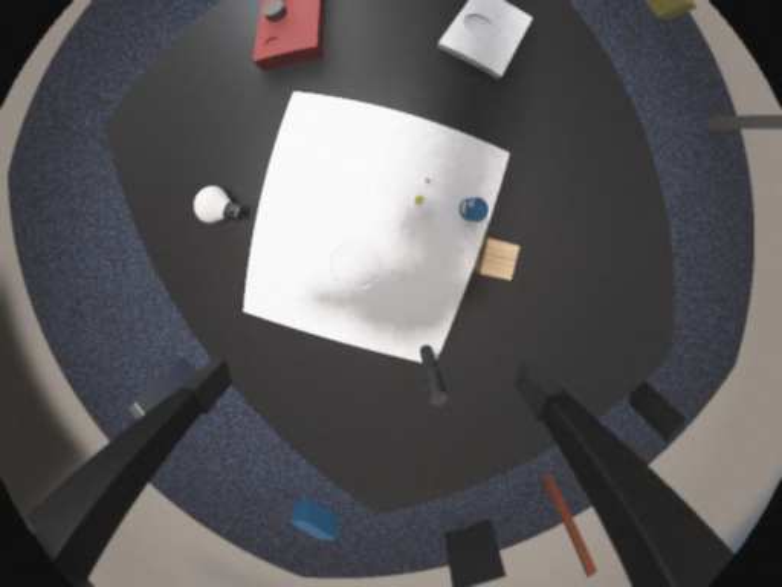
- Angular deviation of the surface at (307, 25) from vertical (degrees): 90°
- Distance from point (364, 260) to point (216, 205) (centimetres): 15 cm
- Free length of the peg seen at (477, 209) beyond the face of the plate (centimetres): 2 cm
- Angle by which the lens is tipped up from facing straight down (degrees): 18°
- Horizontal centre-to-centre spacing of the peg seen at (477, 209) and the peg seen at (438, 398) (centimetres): 13 cm
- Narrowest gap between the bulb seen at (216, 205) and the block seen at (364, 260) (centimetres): 3 cm
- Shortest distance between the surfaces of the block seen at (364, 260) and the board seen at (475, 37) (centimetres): 9 cm
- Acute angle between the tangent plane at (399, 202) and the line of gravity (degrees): 90°
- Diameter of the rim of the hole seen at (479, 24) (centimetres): 4 cm
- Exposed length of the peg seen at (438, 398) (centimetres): 7 cm
